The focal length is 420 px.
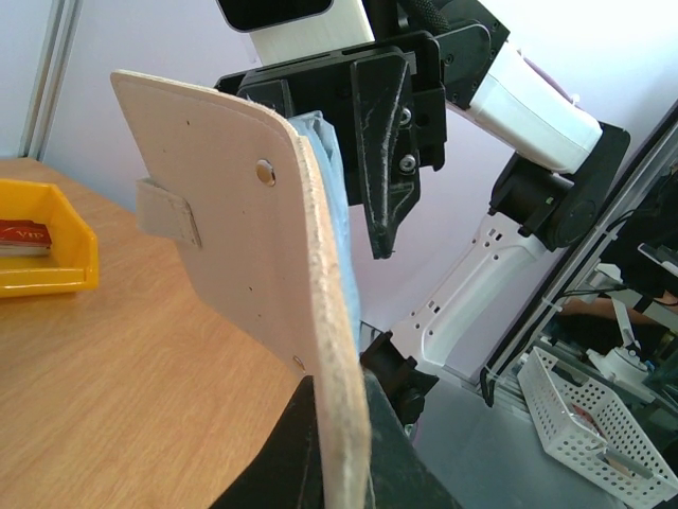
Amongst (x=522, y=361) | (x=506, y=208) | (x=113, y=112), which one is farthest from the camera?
(x=522, y=361)

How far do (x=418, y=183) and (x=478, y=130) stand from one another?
581 mm

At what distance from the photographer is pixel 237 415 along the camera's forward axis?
490mm

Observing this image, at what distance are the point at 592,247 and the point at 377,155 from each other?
72.6 centimetres

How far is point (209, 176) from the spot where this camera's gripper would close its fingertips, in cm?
8.7

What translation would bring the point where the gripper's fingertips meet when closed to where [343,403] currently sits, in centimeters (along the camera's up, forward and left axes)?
(0.8, -2.4, -0.1)

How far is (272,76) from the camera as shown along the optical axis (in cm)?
16.8

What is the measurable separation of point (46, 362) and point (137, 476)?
16.1cm

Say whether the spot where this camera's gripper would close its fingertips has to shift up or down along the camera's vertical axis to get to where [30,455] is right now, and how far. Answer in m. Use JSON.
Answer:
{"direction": "down", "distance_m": 0.138}

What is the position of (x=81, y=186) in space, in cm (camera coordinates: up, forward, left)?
(12.5, 78.9, 48.8)

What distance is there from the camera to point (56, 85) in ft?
2.543

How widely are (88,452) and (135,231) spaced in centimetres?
44.9

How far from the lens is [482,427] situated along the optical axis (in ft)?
2.331

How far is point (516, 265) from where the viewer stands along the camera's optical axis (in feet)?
1.446

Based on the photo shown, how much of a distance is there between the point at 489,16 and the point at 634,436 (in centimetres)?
88.7

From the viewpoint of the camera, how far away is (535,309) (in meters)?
0.765

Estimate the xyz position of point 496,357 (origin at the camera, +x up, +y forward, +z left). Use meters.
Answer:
(-0.209, 0.812, -0.316)

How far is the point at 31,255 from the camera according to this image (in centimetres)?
55.3

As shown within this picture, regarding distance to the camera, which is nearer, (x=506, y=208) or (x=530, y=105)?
(x=530, y=105)

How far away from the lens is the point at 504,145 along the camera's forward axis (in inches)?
27.74

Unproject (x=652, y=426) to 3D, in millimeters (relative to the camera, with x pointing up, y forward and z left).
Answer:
(-530, 1245, -958)

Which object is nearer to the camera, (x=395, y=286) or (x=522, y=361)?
(x=395, y=286)

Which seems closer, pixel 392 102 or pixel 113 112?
pixel 392 102

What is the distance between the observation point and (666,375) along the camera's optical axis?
1.198 metres

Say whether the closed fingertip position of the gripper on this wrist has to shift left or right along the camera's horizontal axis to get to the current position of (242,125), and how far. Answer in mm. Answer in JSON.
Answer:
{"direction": "left", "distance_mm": 28}

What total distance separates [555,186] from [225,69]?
584mm

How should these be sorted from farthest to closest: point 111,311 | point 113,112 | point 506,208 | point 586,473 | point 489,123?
point 113,112 > point 586,473 > point 111,311 > point 506,208 > point 489,123
